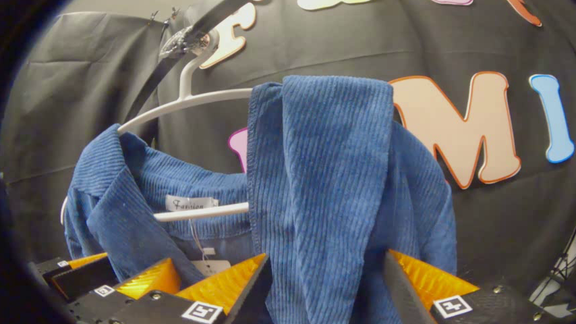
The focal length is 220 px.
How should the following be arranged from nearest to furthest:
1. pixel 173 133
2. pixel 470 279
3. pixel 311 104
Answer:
pixel 311 104, pixel 470 279, pixel 173 133

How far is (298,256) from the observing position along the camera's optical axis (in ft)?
0.41

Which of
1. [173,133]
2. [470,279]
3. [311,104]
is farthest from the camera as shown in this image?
[173,133]

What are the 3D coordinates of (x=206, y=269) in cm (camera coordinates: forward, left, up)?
(16.2, 7.7, -10.6)

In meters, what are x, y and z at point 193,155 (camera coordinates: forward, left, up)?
(0.576, 0.269, 0.021)

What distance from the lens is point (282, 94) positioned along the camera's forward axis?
0.14 meters

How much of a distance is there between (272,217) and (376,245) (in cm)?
7.7

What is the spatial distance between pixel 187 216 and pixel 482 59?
65.2 centimetres

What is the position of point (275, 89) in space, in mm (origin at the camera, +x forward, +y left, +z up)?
(148, 10, 59)

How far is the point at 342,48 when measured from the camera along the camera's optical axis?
1.414ft

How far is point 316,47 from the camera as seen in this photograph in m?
0.45

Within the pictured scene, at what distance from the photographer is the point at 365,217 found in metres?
0.13

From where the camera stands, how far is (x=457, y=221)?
14.22 inches

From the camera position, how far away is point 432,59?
359 millimetres

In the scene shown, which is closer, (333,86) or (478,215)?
(333,86)

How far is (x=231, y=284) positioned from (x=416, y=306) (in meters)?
0.09

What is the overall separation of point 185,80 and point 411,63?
1.492ft

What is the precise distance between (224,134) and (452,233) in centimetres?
52.4

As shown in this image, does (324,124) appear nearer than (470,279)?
Yes

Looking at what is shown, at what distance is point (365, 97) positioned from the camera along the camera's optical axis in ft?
0.46

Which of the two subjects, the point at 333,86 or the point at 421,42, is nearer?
the point at 333,86

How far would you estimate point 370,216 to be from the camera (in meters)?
0.12
